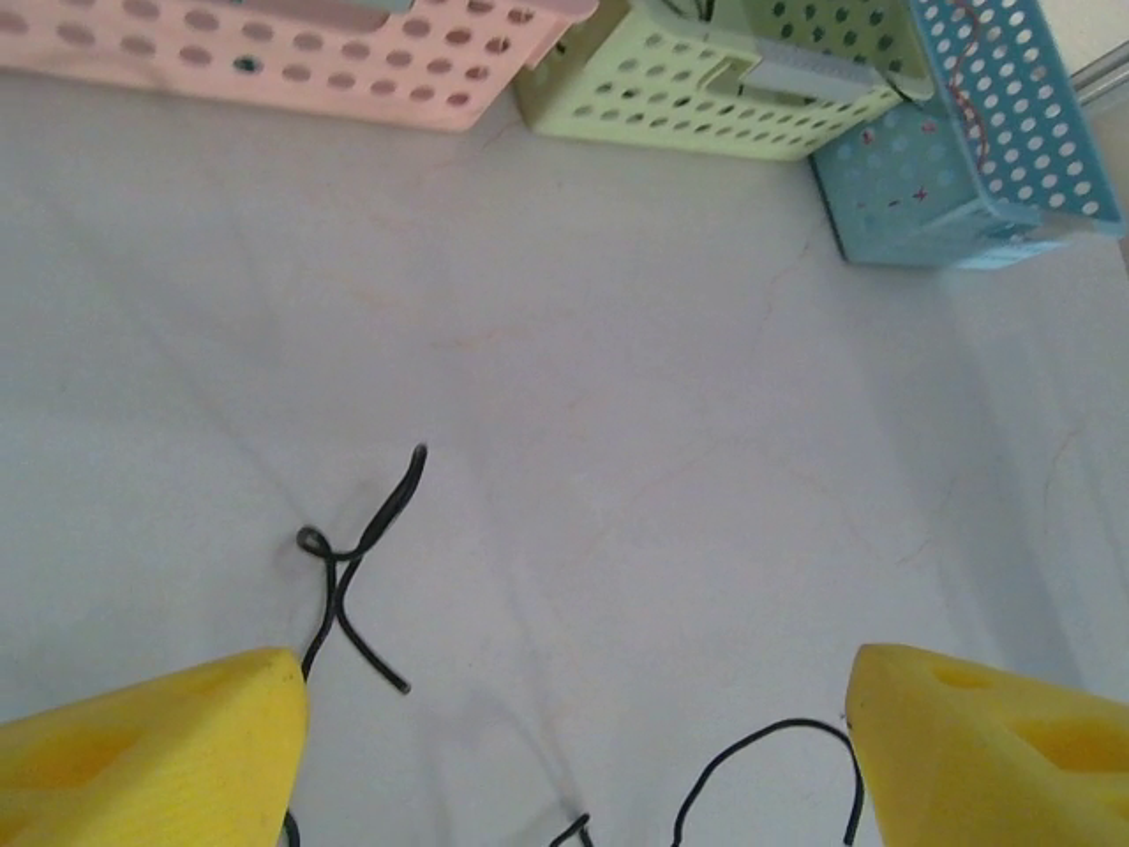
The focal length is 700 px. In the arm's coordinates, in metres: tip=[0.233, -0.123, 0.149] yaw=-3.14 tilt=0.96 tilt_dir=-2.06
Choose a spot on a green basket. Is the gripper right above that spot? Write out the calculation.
Green basket: at (644, 74)
Spot straight below the gripper: (321, 683)
Error right in the picture ≈ 0.083 m
Error up in the picture ≈ 0.222 m
Picture right, in the arm's axes = (cos(yaw), sin(yaw)) = (cos(-3.14), sin(-3.14)) = (-1.000, -0.002)
Picture up, in the arm's axes = (-sin(yaw), cos(yaw)) = (0.002, -1.000)
Move = error right · picture right + error up · picture up = 0.083 · (-1.000, -0.002) + 0.222 · (0.002, -1.000) = (-0.083, -0.222) m
New position = tip + move = (0.233, -0.123) + (-0.083, -0.222) = (0.150, -0.345) m
Length of the move = √((-0.083)² + (-0.222)²) = 0.237 m
Lined up (within 0.02 m)? 0.237 ≥ 0.02, so no
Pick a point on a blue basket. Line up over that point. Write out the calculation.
Blue basket: at (930, 186)
Spot straight below the gripper: (321, 683)
Error right in the picture ≈ 0.262 m
Error up in the picture ≈ 0.239 m
Picture right, in the arm's axes = (cos(yaw), sin(yaw)) = (cos(-3.14), sin(-3.14)) = (-1.000, -0.002)
Picture up, in the arm's axes = (-sin(yaw), cos(yaw)) = (0.002, -1.000)
Move = error right · picture right + error up · picture up = 0.262 · (-1.000, -0.002) + 0.239 · (0.002, -1.000) = (-0.262, -0.240) m
New position = tip + move = (0.233, -0.123) + (-0.262, -0.240) = (-0.029, -0.363) m
Length of the move = √((-0.262)² + (-0.240)²) = 0.355 m
Lined up before the move (within 0.02 m)? 0.355 ≥ 0.02, so no
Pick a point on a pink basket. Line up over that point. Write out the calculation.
Pink basket: at (429, 66)
Spot straight below the gripper: (321, 683)
Error right in the picture ≈ 0.002 m
Error up in the picture ≈ 0.193 m
Picture right, in the arm's axes = (cos(yaw), sin(yaw)) = (cos(-3.14), sin(-3.14)) = (-1.000, -0.002)
Picture up, in the arm's axes = (-sin(yaw), cos(yaw)) = (0.002, -1.000)
Move = error right · picture right + error up · picture up = 0.002 · (-1.000, -0.002) + 0.193 · (0.002, -1.000) = (-0.002, -0.193) m
New position = tip + move = (0.233, -0.123) + (-0.002, -0.193) = (0.231, -0.316) m
Length of the move = √((-0.002)² + (-0.193)²) = 0.193 m
Lined up before the move (within 0.02 m)? 0.193 ≥ 0.02, so no
